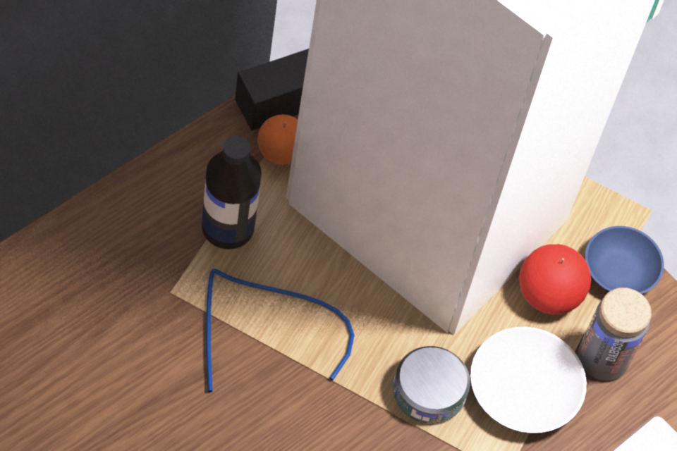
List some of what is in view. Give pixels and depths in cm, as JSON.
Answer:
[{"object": "bowl", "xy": [624, 259], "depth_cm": 241.0}]

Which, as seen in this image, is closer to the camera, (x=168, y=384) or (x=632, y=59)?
(x=168, y=384)

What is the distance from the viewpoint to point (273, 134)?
2.39 m

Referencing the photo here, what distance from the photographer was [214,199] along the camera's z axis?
228.1 cm

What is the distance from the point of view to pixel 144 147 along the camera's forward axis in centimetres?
294.5

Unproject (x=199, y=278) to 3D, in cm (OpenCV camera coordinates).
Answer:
(-16.2, 6.2, 234.3)

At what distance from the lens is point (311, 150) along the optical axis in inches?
89.73

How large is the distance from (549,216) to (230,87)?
0.79 metres

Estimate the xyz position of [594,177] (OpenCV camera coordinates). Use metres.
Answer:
(0.432, -0.080, 3.385)

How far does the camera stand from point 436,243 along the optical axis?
87.34 inches

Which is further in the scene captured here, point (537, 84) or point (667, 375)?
point (667, 375)

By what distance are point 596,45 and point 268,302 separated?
560 mm

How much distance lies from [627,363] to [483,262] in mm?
228

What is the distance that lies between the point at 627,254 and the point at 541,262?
14.9 centimetres

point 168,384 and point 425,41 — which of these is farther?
point 168,384

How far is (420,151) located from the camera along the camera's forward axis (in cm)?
211.3

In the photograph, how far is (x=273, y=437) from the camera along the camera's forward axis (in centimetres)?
225.4

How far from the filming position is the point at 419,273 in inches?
90.19
